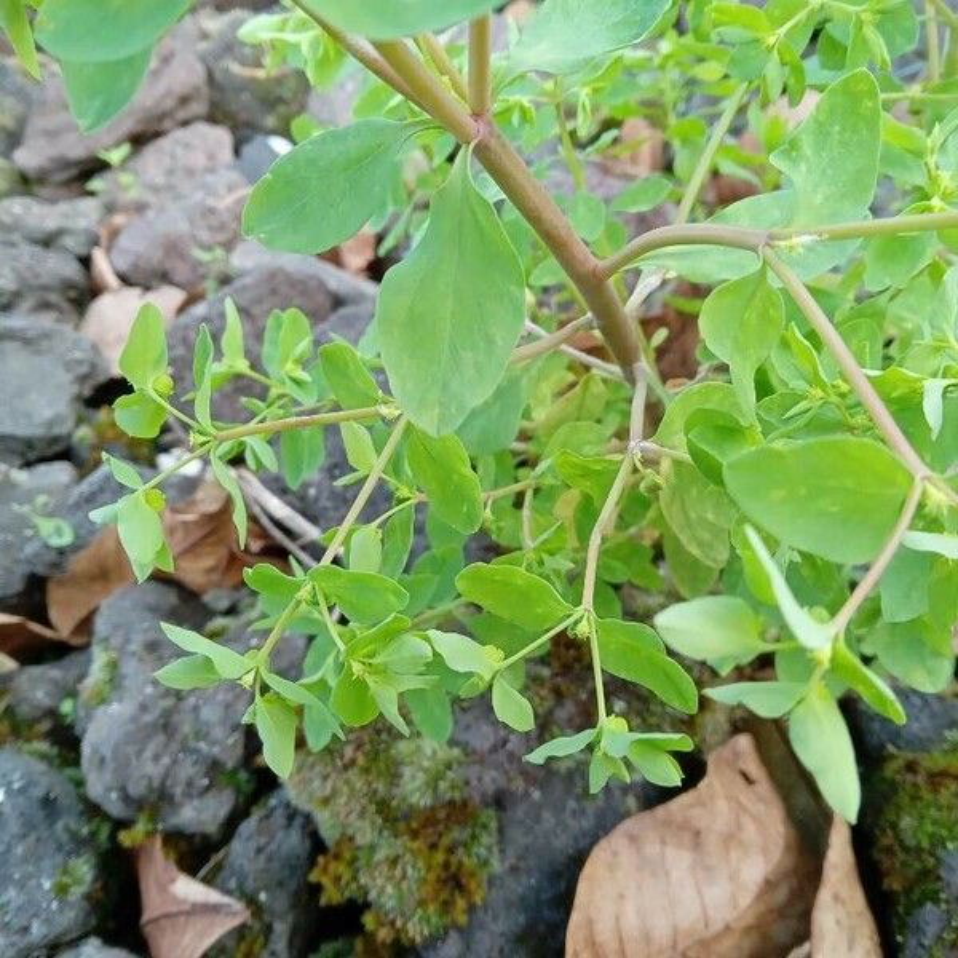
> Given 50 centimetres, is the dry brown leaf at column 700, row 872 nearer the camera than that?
yes
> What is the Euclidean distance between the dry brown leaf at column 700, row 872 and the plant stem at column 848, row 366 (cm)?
10.4
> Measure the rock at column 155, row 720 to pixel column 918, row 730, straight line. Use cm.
14.0
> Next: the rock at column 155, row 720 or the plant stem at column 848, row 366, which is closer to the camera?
plant stem
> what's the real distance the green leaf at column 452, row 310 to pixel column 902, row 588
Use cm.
7.0
